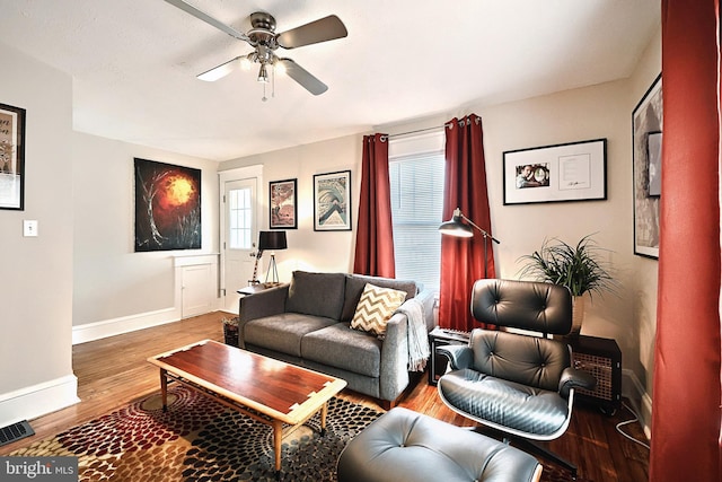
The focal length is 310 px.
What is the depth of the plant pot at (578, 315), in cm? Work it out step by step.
Opposite edges: (579, 295), (577, 334)
True span ≈ 28.0 cm
Span in pixels = sqrt((579 - 577)^2 + (334 - 295)^2) = 39 px
Distance = focal length * true span / span in pixels = 310 * 28.0 / 39 = 222.6 cm
